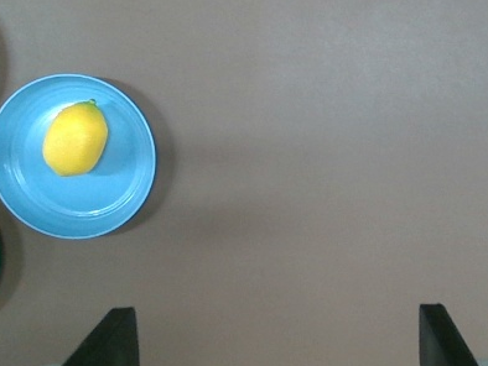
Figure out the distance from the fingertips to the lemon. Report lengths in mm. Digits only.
446
